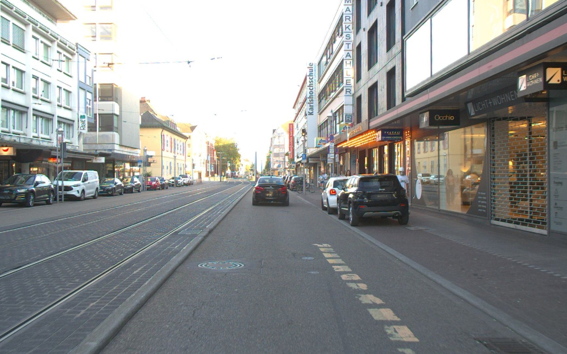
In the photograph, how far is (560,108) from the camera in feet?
39.6

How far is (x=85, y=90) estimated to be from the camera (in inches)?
1887

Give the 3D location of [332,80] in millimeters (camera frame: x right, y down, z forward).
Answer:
(4721, -8938, 51248)

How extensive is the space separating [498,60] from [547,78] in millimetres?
1485

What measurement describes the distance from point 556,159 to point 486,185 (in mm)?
4072

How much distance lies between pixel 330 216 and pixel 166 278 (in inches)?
533

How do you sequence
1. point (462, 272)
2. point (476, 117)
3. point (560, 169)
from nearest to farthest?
point (462, 272) < point (560, 169) < point (476, 117)

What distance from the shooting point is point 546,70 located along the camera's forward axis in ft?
32.7

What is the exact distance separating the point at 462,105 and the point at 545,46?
7178 mm

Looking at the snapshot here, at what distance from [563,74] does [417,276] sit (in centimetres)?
487

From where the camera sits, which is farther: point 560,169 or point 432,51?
point 432,51

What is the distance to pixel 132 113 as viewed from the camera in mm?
64524

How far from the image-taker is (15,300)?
6.09 metres

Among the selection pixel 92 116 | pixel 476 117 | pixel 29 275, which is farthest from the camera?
pixel 92 116

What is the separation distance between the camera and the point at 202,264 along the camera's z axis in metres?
9.10

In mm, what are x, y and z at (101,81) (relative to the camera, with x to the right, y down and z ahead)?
(-20315, -10188, 58385)

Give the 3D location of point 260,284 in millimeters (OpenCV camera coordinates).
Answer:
(-333, 1458, 7506)

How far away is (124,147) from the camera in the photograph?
62.3 meters

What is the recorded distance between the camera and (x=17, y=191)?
26.8 metres

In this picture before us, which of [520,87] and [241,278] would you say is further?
[520,87]

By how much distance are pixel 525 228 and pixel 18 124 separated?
34.1 metres

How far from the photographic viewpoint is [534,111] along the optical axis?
14.5 m
